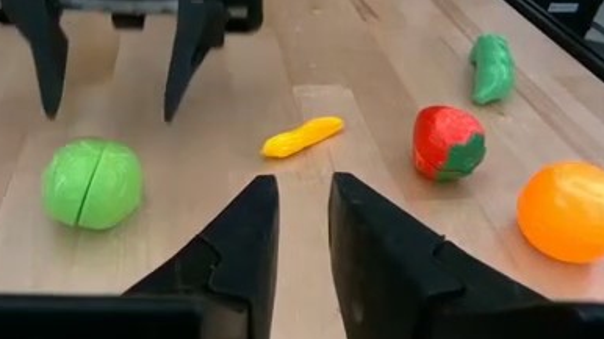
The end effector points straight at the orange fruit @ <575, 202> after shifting 15.1 centimeters right and 7.8 centimeters down.
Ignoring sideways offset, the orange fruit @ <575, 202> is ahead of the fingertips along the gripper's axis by 12.9 centimeters.
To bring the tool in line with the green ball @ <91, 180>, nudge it left.
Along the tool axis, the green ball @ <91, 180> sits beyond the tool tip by 13.3 centimeters.
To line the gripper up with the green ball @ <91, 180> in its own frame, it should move 9.6 centimeters left and 6.7 centimeters down.
